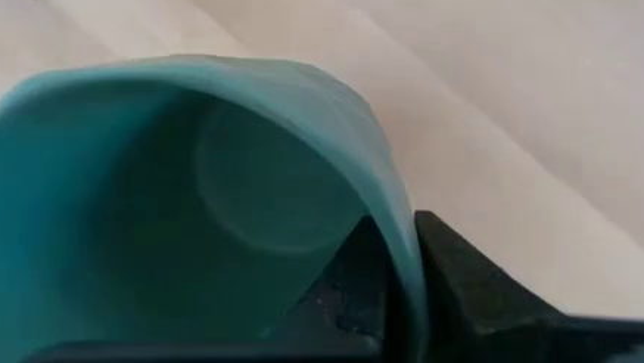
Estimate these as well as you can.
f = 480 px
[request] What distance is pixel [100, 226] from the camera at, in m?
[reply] ~0.134 metres.
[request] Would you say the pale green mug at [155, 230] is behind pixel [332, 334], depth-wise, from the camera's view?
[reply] Yes.
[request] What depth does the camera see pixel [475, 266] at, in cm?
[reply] ~7.8 centimetres.
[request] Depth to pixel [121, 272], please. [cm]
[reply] ~13.6 centimetres.
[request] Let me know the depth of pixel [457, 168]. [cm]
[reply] ~20.0 centimetres.
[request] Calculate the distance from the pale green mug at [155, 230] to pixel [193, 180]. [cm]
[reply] ~2.3 centimetres.
